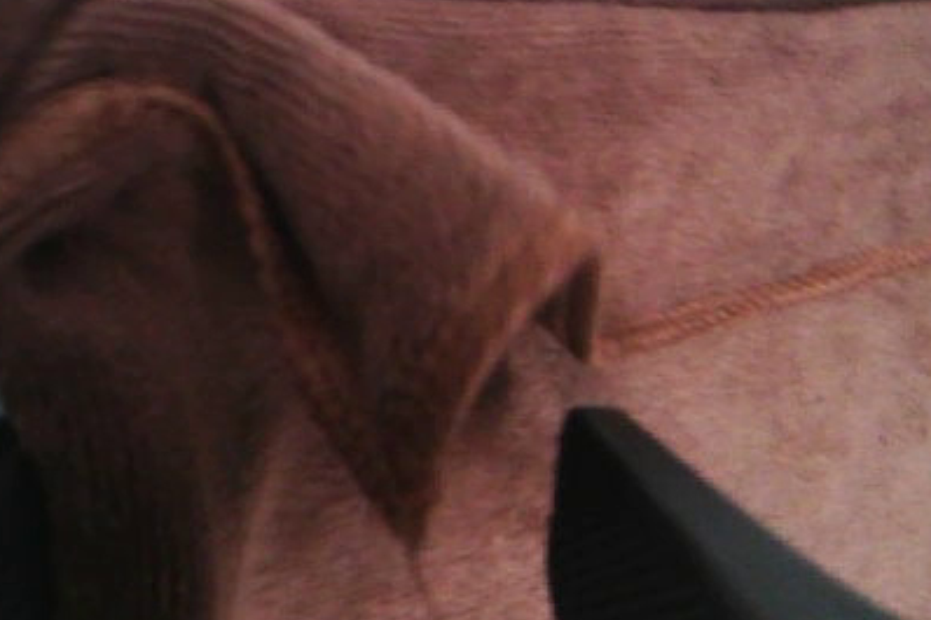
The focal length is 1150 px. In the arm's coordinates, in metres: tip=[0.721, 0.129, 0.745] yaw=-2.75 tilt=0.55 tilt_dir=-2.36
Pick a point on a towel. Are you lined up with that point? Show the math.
Towel: pixel (326, 249)
Spot straight below the gripper: (266, 475)
Gap right in the image ≈ 0.002 m
Gap up in the image ≈ 0.027 m
Image right, in the arm's axes = (cos(yaw), sin(yaw)) = (cos(-2.75), sin(-2.75)) = (-0.924, -0.382)
Image up, in the arm's axes = (-sin(yaw), cos(yaw)) = (0.382, -0.924)
Move = gap right * image right + gap up * image up = 0.002 * (-0.924, -0.382) + 0.027 * (0.382, -0.924) = (0.008, -0.026) m
Target = tip + move = (0.721, 0.129) + (0.008, -0.026) = (0.729, 0.103) m
Length of the move = sqrt(0.008^2 + (-0.026)^2) = 0.027 m
Lined up (within 0.02 m)? 0.027 >= 0.02, so no
